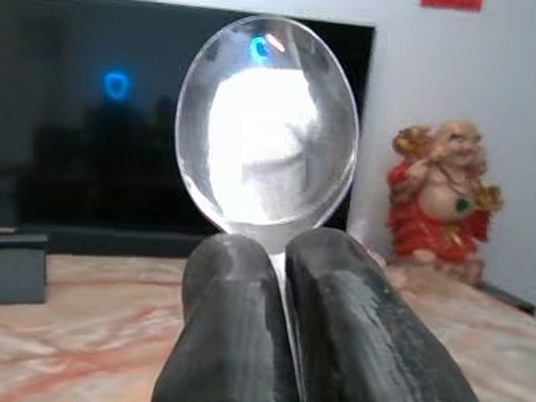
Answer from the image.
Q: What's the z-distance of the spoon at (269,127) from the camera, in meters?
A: 0.118 meters
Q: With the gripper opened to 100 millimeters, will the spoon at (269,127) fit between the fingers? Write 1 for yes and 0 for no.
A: 1
